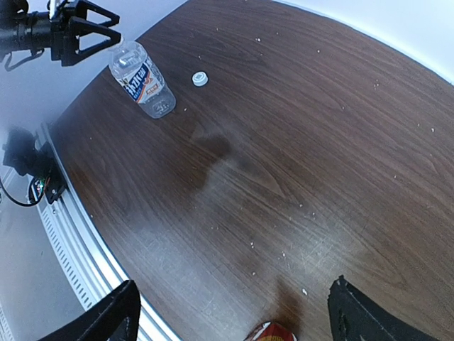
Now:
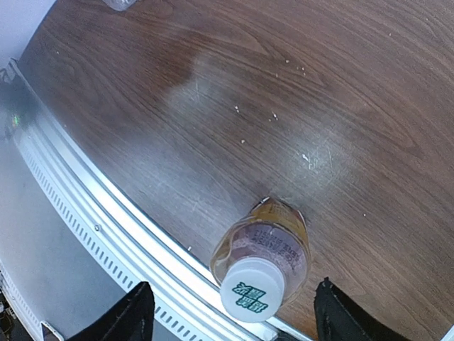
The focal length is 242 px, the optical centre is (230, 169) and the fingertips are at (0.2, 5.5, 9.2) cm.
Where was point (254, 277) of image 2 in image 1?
out of view
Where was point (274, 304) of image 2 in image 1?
out of view
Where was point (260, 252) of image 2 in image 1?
out of view
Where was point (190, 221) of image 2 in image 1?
[200, 330]
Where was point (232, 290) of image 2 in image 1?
out of view
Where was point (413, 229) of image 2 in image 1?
out of view
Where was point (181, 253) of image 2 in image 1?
out of view
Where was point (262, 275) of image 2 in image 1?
out of view
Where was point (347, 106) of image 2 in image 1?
[346, 250]
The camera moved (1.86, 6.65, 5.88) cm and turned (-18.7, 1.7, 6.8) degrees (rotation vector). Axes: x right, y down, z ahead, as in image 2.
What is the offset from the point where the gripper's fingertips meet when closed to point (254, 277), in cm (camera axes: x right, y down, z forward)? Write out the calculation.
In image 1: out of view, so can't triangulate
Depth ≈ 9.6 cm
Right of the camera ≈ 1.0 cm
Down from the camera ≈ 4.6 cm
Offset = (right, down, depth) − fingertips = (1.0, 4.6, 9.6) − (0.2, 5.5, 9.2) = (0.8, -0.9, 0.4) cm
Would closing now pinch that exact spot? maybe
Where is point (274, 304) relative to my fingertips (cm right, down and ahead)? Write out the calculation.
In image 1: out of view, so can't triangulate
Depth ≈ 9.4 cm
Right of the camera ≈ 2.0 cm
Down from the camera ≈ 6.0 cm
Offset = (right, down, depth) − fingertips = (2.0, 6.0, 9.4) − (0.2, 5.5, 9.2) = (1.8, 0.5, 0.2) cm
Would closing now pinch that exact spot? yes
